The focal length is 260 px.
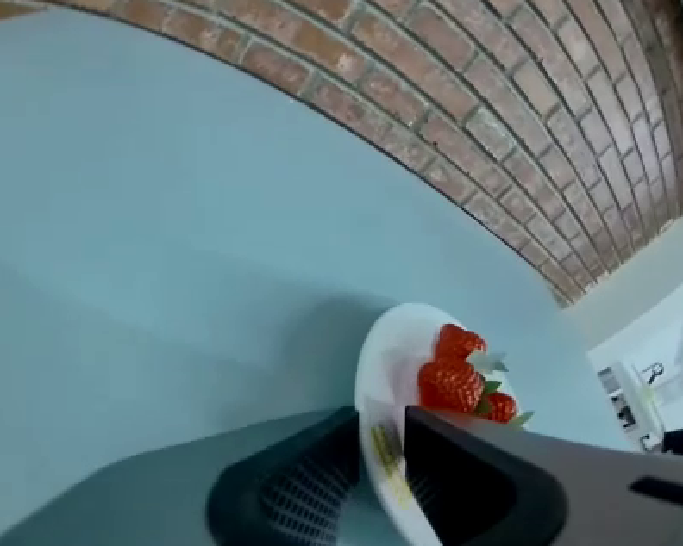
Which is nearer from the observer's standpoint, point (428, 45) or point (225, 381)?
point (225, 381)

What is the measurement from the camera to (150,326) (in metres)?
0.09

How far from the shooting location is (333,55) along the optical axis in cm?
32.1

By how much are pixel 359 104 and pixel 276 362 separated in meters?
0.40

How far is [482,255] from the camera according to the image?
0.37 meters

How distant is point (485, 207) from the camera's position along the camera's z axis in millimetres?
493

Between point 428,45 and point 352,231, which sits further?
point 428,45

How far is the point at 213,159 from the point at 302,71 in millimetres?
272

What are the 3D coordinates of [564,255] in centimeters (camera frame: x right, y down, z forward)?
(63.5, -5.7, 58.1)

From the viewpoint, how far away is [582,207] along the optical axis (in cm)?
47.0

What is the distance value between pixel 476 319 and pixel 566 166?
471 mm

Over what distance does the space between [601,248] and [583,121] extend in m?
0.45

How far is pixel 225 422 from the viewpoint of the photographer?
3.29 inches

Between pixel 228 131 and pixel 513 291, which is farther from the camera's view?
pixel 513 291

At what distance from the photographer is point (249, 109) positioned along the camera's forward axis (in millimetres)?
260

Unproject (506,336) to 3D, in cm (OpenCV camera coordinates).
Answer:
(17.8, 7.0, 24.2)

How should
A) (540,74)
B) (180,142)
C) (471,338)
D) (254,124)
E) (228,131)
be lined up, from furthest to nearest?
1. (540,74)
2. (254,124)
3. (228,131)
4. (180,142)
5. (471,338)

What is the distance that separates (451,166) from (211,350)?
479 mm

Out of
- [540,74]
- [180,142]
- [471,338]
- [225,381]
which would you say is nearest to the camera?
[225,381]

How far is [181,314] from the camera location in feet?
0.33

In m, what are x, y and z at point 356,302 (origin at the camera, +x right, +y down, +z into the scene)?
(0.009, 0.018, 0.159)

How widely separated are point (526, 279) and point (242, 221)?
1.785 feet

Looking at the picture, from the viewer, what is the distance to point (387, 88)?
0.35 m
